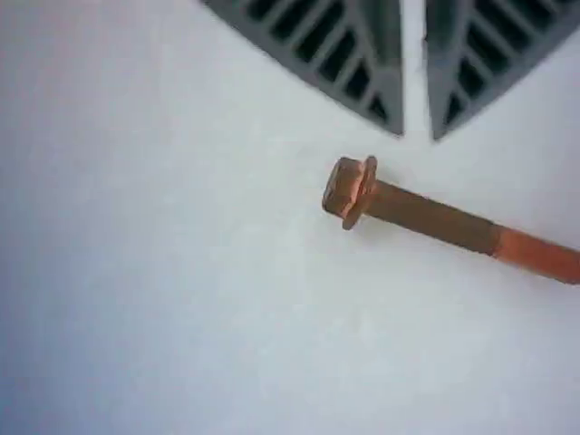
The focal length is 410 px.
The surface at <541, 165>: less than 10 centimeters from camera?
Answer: Nope.
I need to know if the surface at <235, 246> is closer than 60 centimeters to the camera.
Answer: Yep.
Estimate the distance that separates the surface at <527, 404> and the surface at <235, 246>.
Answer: 18.8 centimeters.
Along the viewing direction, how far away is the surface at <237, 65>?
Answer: 23.6 centimeters.
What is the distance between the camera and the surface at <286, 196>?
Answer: 23.8 centimeters.
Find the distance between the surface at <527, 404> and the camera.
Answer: 23.2 centimeters.
